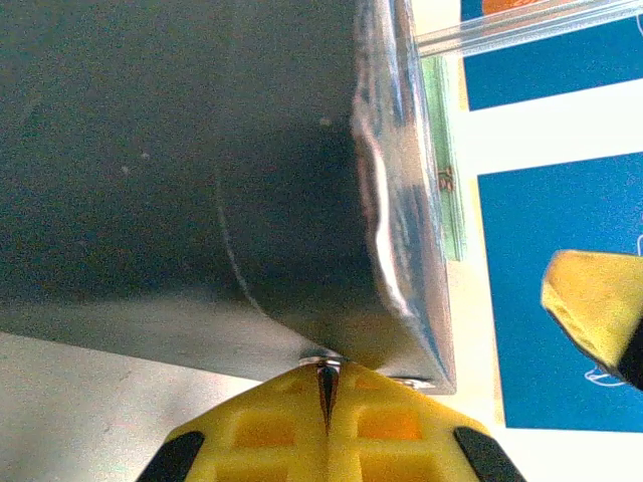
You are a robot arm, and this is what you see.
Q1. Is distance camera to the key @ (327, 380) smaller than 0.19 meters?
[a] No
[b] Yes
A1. b

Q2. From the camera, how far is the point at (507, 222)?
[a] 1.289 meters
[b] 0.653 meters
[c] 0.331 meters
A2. b

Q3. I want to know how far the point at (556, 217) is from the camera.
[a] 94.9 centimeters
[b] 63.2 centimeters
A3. b

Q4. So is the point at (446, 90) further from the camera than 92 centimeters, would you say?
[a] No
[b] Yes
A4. a

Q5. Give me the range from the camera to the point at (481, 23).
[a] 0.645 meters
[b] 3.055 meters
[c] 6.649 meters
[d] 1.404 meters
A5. a

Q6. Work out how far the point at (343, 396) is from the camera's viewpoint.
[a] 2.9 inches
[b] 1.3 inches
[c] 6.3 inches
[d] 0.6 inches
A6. a

